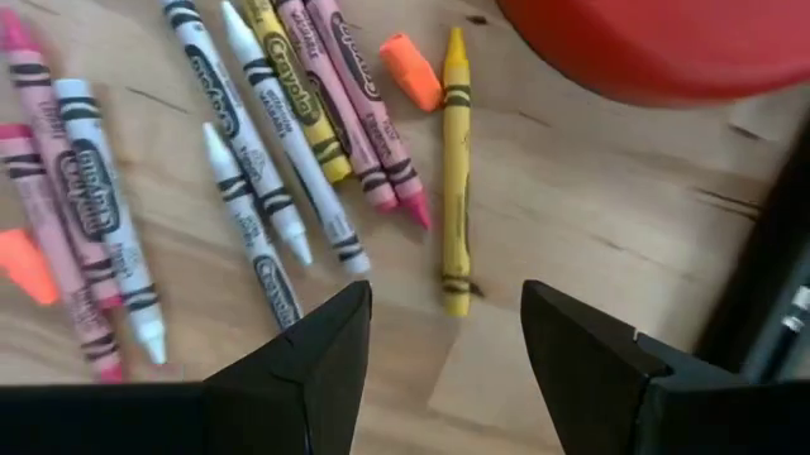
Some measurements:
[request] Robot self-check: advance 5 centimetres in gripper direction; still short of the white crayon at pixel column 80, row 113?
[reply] No
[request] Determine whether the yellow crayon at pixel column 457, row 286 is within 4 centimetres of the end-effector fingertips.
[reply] Yes
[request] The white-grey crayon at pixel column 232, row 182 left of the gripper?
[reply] Yes
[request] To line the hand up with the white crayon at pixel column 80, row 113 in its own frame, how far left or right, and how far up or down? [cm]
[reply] Shift 11.2 centimetres to the left and 4.5 centimetres up.
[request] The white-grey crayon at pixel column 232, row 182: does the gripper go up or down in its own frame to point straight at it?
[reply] Go up.
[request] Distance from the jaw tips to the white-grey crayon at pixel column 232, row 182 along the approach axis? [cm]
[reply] Roughly 2.7 centimetres ahead of the tips.
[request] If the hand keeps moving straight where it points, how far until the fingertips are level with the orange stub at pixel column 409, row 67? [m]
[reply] 0.038 metres or so.
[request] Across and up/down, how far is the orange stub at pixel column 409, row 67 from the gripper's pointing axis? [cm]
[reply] In the end effector's frame, pointing the fingers straight at the orange stub at pixel column 409, row 67 calls for a shift of 1.2 centimetres to the left and 5.7 centimetres up.
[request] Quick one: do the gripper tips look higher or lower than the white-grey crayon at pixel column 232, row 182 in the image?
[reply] The gripper tips are lower in the image.
